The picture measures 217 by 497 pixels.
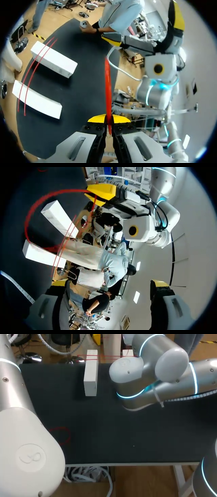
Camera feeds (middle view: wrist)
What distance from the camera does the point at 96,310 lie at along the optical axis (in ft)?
3.03

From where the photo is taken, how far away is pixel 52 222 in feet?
0.92

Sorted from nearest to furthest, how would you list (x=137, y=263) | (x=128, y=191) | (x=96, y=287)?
(x=128, y=191) < (x=96, y=287) < (x=137, y=263)

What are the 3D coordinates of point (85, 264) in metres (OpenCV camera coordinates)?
(-0.336, 0.186, 0.907)

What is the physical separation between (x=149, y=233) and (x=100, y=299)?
4.372 feet

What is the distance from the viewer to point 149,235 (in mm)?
138

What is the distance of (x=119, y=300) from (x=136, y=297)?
1464 millimetres

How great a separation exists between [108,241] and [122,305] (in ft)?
13.60

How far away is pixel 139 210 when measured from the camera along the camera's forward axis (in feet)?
0.41

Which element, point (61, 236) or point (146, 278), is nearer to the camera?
point (61, 236)

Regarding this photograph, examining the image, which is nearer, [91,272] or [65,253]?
[65,253]

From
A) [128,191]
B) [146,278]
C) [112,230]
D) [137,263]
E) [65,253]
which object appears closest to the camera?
[128,191]

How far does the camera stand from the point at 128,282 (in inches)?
202.06

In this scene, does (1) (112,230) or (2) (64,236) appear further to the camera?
(1) (112,230)

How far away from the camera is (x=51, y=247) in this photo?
13.95 inches

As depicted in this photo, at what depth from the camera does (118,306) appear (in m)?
3.48

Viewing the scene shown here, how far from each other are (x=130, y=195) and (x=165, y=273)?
2244mm

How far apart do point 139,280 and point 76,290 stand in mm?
3121

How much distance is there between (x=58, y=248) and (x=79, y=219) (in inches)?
58.78

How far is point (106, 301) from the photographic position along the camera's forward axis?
3.583 ft

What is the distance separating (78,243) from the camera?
1.01m

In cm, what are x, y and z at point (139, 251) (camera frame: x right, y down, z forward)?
(221.4, 10.0, 505.0)

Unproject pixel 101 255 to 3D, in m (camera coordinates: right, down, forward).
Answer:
(-0.118, 0.074, 0.916)
